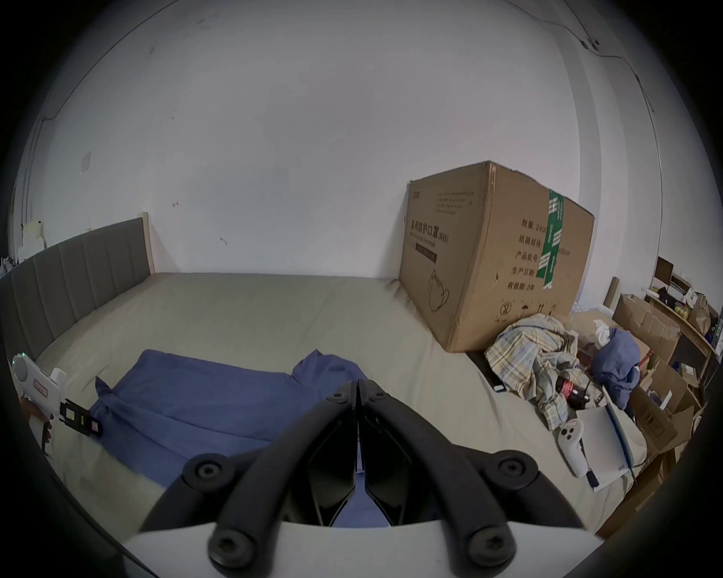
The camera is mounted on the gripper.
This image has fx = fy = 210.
The depth of the surface at (315,277) is 99.6 centimetres.
The distance from the surface at (315,277) to the surface at (301,301) is 26.8 centimetres.
The camera is separated from the surface at (296,218) by 94.4 centimetres.
In the real scene, the surface at (452,180) and the surface at (296,218) are separated by 70.4 centimetres, point to point.
The surface at (452,180) lies at roughly 53.1 centimetres from the camera.
Seen from the camera, the surface at (501,393) lies at a depth of 38.4 centimetres.
